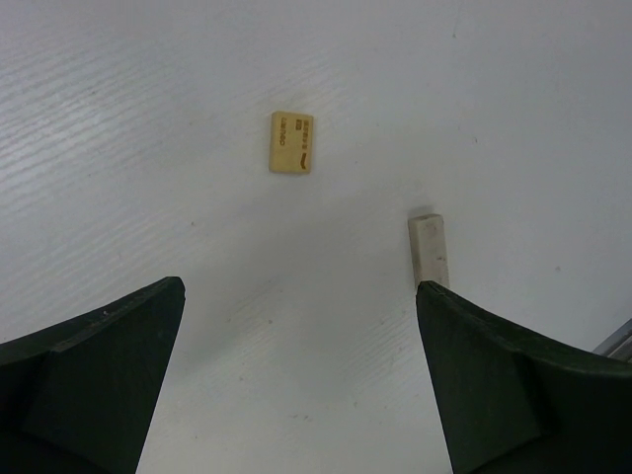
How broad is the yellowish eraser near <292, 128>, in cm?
2.2 centimeters

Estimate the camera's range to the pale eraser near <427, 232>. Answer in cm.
24.8 centimeters

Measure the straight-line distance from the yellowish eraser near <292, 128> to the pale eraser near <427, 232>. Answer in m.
0.108 meters

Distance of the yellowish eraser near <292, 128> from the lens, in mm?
210 millimeters

